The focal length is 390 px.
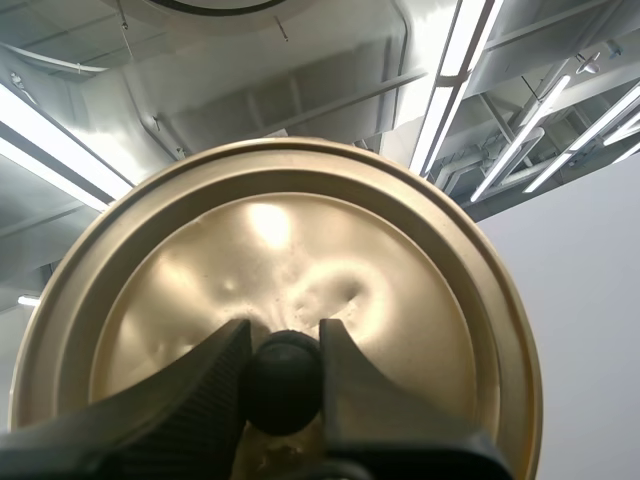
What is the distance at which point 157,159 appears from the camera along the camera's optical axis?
5.638 ft

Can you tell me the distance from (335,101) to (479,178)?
1.87 m

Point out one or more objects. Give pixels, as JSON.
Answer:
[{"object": "half-hidden lid knob", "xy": [282, 378]}]

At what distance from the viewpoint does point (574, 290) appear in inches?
13.26

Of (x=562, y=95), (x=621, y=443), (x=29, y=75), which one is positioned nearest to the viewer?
(x=621, y=443)

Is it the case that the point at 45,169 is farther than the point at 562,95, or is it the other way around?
the point at 562,95

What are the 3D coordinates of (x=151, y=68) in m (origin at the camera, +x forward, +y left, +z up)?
(1.401, 0.638, 0.621)

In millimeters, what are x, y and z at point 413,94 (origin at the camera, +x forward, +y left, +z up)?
(1762, -392, 658)

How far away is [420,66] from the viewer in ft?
5.32

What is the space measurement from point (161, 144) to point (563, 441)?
1711 mm

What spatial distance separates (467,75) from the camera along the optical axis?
143.1 centimetres

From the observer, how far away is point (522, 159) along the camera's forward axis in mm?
2881

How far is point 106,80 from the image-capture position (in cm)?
154.2

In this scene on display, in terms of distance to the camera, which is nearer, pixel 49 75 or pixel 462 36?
pixel 462 36

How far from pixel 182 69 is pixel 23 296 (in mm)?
2117

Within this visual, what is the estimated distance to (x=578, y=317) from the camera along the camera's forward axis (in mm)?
329

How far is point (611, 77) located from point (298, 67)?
5.986ft

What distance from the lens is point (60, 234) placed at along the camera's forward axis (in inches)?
81.86
